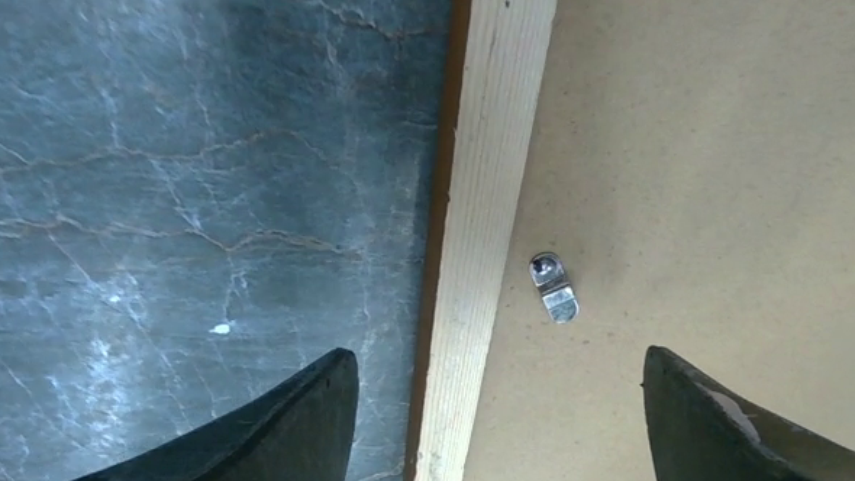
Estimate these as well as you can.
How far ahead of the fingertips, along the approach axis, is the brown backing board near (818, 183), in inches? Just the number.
1.6
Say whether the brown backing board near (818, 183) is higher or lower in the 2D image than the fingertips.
higher
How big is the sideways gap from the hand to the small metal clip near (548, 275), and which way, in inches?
right: 0.5
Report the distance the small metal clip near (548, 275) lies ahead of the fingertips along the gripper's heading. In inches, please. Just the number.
0.8
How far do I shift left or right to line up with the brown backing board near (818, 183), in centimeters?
right: 8.1
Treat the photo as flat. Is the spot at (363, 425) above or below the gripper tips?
below
